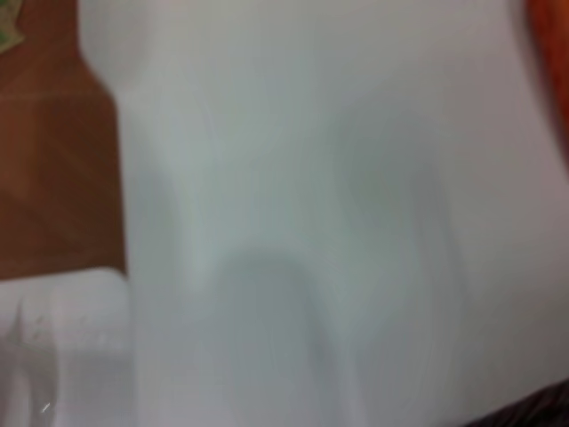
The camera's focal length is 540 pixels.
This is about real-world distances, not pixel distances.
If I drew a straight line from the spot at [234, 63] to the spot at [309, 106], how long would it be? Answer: 5.7 cm.
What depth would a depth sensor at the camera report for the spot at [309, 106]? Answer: 34.3 cm.
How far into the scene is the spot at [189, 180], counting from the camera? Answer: 32.9 cm.
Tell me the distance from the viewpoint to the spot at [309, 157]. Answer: 33.5 cm.
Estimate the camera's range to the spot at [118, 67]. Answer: 34.5 cm.
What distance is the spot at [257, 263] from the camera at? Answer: 31.9 cm.
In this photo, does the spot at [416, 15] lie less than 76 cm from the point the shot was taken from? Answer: Yes.
